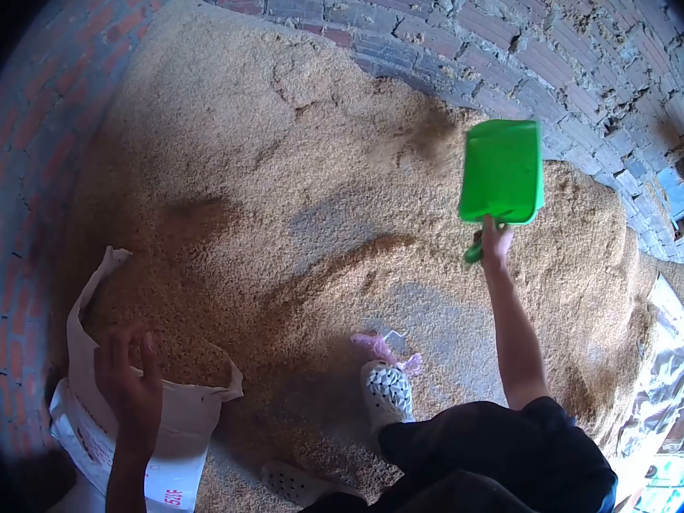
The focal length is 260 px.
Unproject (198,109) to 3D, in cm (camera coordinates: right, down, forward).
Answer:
(-41.7, -42.1, 58.4)

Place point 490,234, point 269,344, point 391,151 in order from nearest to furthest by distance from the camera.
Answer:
point 490,234 < point 269,344 < point 391,151

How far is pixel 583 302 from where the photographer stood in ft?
2.322

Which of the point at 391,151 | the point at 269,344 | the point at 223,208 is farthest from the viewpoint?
the point at 391,151

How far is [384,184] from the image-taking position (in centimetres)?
78.0

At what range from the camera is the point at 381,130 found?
2.422 ft

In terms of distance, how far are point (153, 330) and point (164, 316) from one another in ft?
0.141

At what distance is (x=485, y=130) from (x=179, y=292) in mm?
882

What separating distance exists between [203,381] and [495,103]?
105.0 cm

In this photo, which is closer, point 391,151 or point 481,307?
point 481,307

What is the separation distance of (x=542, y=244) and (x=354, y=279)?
0.702 m

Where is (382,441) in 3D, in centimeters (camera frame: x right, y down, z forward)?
(8.4, 41.3, 47.5)

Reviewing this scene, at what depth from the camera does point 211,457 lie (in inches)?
18.94

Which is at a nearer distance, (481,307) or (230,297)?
(230,297)

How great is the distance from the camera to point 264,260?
64.9 centimetres

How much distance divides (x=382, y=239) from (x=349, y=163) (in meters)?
0.257

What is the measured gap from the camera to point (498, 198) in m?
0.642

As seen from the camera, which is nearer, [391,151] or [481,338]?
[481,338]

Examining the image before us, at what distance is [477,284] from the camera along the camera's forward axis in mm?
704

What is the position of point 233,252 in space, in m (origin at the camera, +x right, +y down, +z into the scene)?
(-0.267, -0.011, 0.607)

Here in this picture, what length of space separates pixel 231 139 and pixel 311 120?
0.241 metres

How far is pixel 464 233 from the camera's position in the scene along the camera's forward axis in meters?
0.758

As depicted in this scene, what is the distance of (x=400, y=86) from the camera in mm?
647
